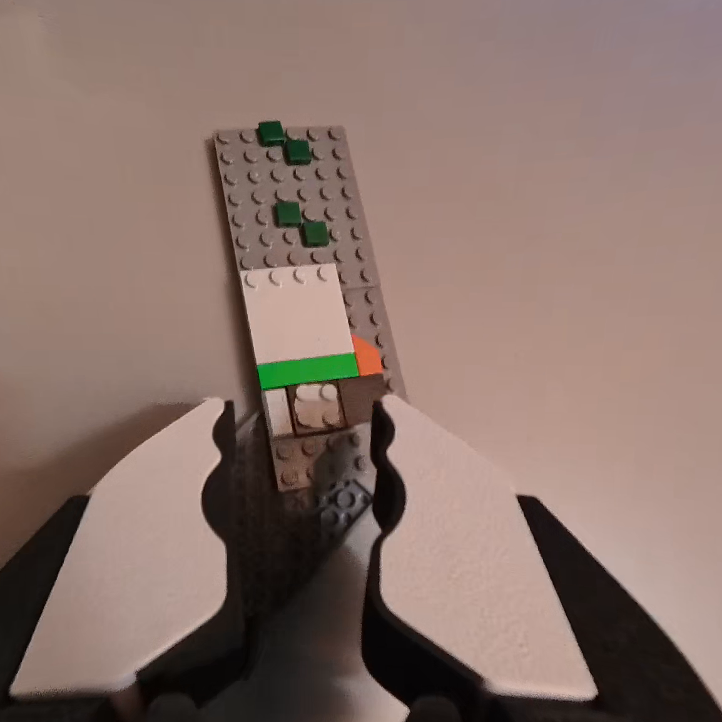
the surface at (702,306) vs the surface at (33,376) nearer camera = the surface at (33,376)
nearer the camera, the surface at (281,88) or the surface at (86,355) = the surface at (86,355)
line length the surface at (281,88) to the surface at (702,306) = 17.9 cm
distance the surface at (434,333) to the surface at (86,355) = 11.8 cm
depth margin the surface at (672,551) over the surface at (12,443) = 3.7 cm
